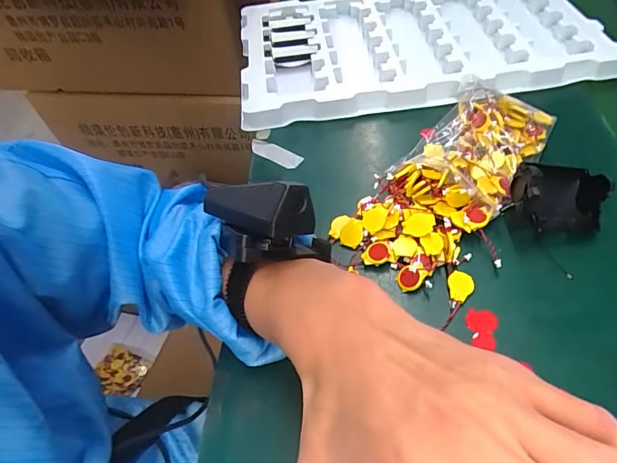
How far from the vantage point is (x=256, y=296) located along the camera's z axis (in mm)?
239

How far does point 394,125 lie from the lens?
437 millimetres

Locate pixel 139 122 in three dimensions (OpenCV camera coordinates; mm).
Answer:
(-358, -233, 925)

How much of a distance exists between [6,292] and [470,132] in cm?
37.6

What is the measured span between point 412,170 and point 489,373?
0.756ft

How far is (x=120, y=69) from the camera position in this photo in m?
0.84

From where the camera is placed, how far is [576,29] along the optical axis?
449 millimetres

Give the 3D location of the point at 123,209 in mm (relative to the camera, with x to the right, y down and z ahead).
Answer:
(-130, -16, 309)

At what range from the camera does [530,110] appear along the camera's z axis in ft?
1.27

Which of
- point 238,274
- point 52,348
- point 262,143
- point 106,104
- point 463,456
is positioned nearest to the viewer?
point 463,456

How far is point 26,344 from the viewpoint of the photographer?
0.28 m

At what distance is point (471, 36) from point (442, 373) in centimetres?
49.6

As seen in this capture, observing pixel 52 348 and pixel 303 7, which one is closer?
pixel 52 348

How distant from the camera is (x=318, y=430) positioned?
0.571ft

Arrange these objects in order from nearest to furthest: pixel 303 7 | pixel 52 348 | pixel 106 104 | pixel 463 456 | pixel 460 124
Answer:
pixel 463 456 < pixel 52 348 < pixel 460 124 < pixel 303 7 < pixel 106 104

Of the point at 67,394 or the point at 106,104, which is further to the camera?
the point at 106,104

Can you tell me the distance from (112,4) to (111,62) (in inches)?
4.50

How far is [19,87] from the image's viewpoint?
90.5 centimetres

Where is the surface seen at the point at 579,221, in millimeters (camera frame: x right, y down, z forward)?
(223, -8, 321)

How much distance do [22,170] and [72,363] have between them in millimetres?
136

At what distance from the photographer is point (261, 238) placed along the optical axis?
0.763ft

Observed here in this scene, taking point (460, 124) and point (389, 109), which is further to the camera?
point (389, 109)

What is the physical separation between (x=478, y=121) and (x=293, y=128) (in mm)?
190
